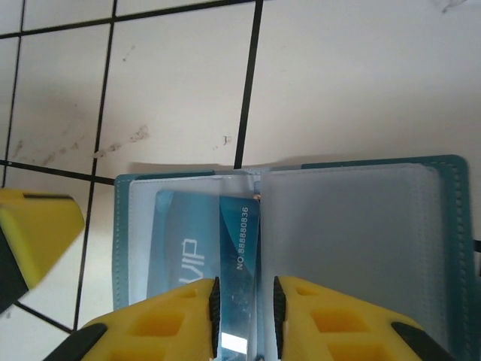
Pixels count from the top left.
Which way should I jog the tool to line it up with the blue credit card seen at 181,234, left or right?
left

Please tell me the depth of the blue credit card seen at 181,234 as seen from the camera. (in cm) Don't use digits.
fourteen centimetres

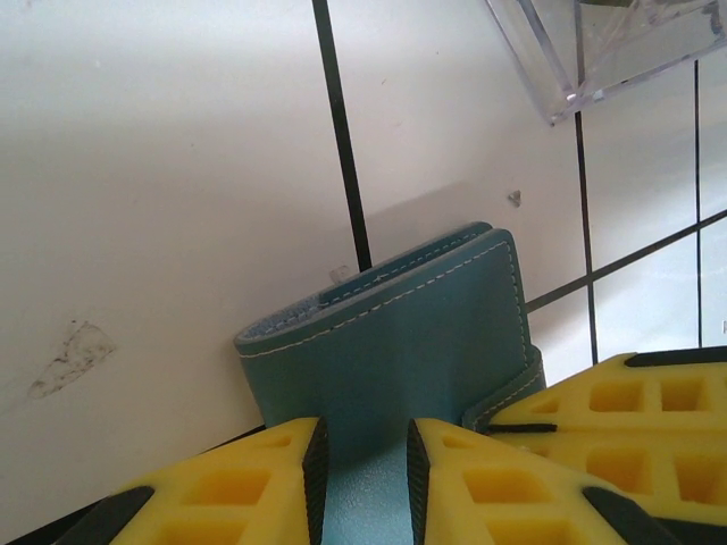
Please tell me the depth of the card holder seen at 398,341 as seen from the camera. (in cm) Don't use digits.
ten centimetres

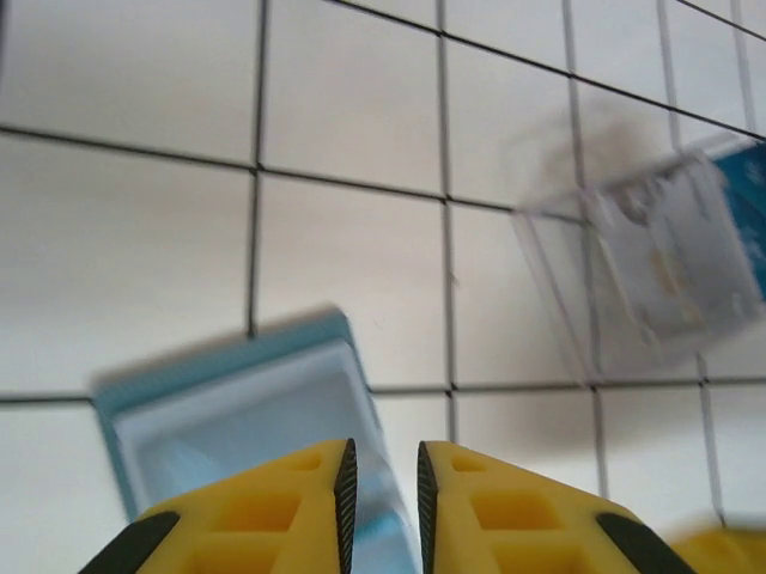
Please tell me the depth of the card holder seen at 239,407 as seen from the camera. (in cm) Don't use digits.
twenty centimetres

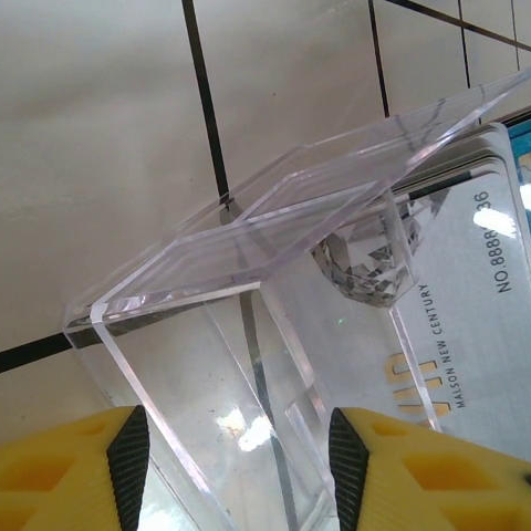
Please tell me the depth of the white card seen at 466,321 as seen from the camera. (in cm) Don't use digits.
ten centimetres

